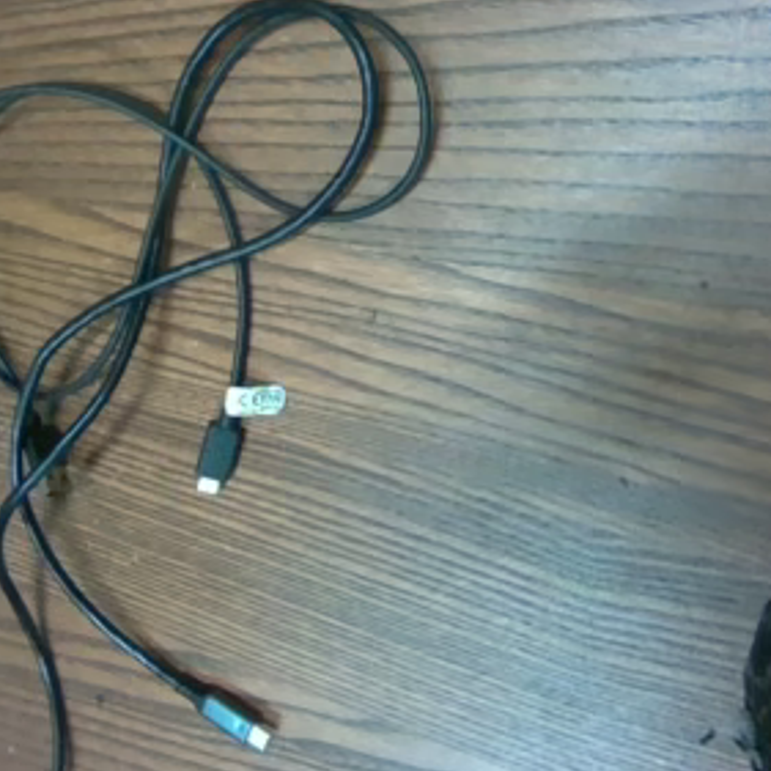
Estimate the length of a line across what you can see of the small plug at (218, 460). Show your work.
True span ~ 2.8 cm
Opposite edges: (210, 492), (229, 418)
Apparent span = sqrt((229 - 210)**2 + (492 - 418)**2) = 76 px
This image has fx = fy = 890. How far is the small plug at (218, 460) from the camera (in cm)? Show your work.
Distance = focal length * true span / apparent span = 890 * 2.8 / 76 = 32.8 cm
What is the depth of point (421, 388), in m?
0.29
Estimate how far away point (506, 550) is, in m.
0.28
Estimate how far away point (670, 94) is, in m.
0.24
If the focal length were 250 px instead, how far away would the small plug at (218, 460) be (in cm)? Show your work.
Distance = focal length * true span / apparent span = 250 * 2.8 / 76 = 9.2 cm
